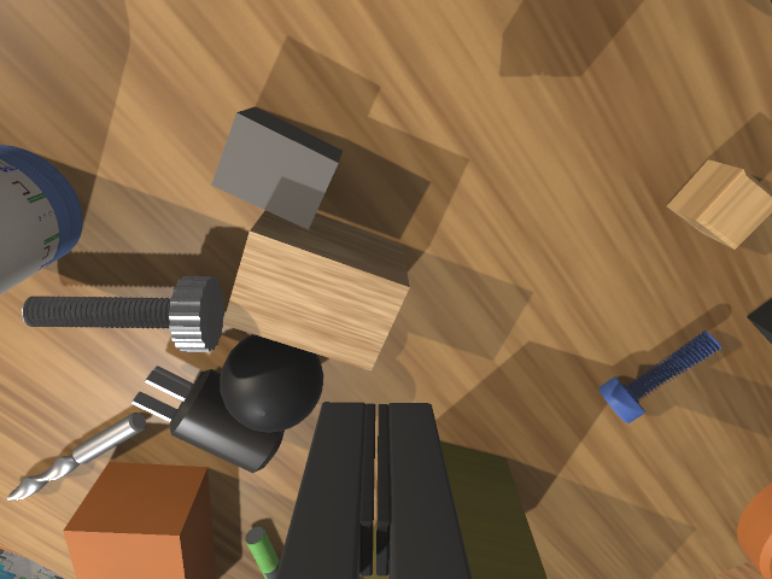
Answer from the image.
- up-down alignment to the block at (276, 165), tool frame (mm; count down as positive): -50
- Tool tip up/down in camera frame to the block at (487, 518): down
- the block at (319, 287) position wrt fingertips (mm; count left and down and forward as positive): (+19, -14, +49)
- the cube at (723, 203) relative to gripper (mm; use signs: + is left and down and forward): (-117, -37, +69)
- gap fingertips point (762, 368) (mm): 206
